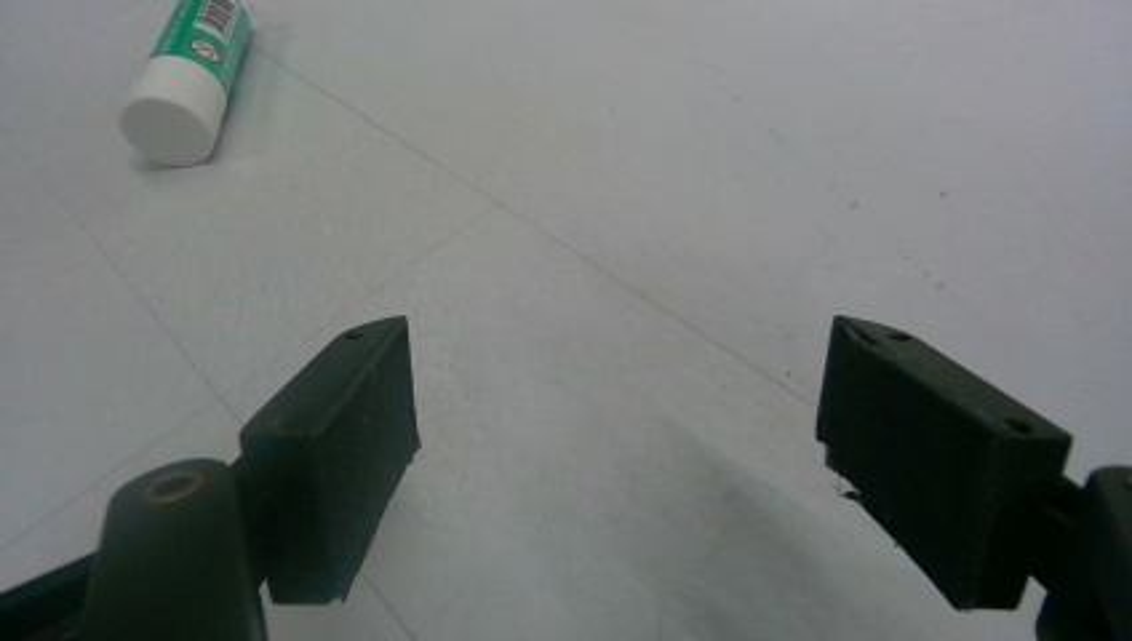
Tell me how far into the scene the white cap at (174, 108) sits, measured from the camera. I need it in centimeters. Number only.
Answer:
17.8
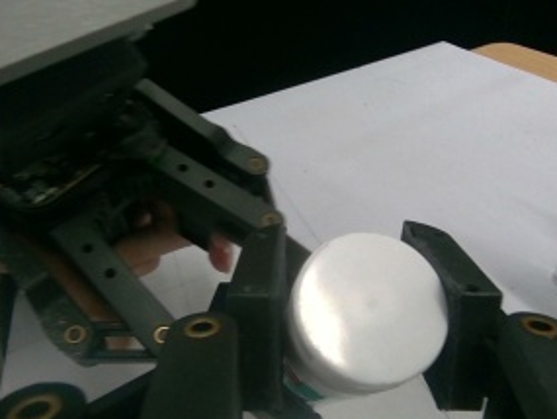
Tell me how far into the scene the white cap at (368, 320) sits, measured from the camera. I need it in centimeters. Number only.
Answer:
7.7
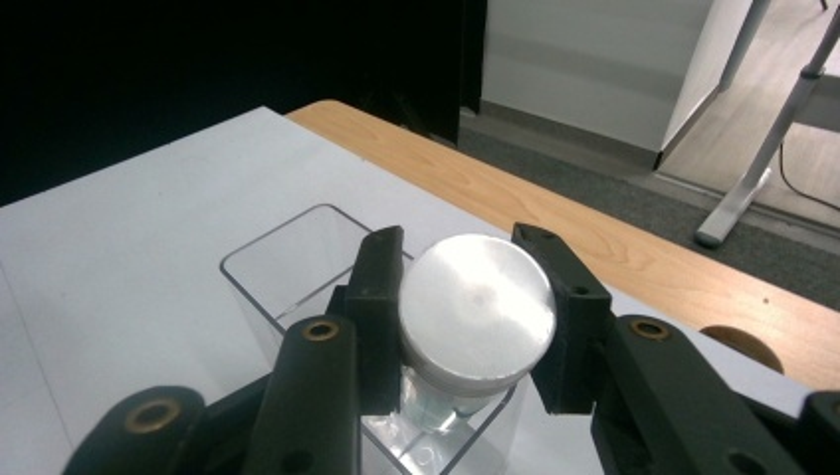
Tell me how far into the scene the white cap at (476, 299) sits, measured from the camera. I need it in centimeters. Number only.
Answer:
8.1
